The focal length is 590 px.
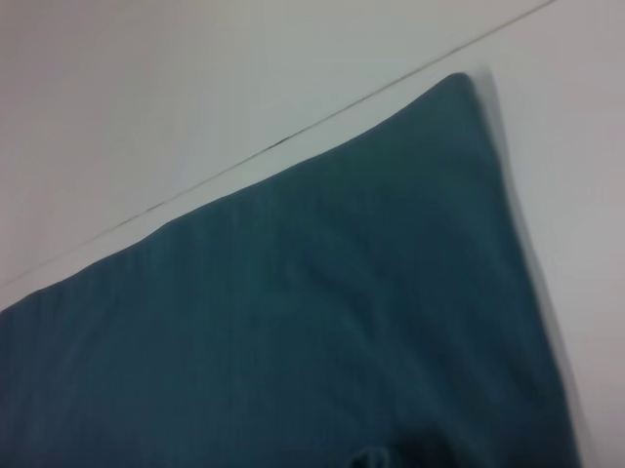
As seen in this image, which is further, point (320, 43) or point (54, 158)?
point (54, 158)

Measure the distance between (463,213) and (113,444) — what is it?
23.3 centimetres

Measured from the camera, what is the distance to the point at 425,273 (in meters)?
0.260

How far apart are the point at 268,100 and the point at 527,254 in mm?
206

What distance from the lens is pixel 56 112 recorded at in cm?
56.9

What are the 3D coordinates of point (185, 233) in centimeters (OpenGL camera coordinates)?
(-8.5, 0.2, -37.7)

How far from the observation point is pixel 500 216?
0.827 feet

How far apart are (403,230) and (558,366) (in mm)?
91

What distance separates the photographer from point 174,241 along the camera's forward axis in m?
0.380

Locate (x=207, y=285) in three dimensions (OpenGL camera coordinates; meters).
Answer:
(-0.065, -0.029, -0.344)

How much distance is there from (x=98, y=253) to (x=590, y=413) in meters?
0.339

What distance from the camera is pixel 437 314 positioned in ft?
0.814

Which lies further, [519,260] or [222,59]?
[222,59]

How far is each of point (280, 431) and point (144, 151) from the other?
0.258 meters

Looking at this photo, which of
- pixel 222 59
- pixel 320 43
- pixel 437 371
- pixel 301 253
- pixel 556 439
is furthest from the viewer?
pixel 222 59

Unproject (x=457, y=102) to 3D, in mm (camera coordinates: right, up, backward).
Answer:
(67, 65, -288)

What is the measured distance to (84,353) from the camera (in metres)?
0.388

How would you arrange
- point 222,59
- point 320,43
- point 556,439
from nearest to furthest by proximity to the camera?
point 556,439 → point 320,43 → point 222,59

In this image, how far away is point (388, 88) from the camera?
321 mm

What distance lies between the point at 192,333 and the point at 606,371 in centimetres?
21.4

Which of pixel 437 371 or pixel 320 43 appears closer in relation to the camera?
pixel 437 371

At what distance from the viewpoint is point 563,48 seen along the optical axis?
0.267m

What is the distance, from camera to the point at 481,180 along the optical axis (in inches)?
10.38
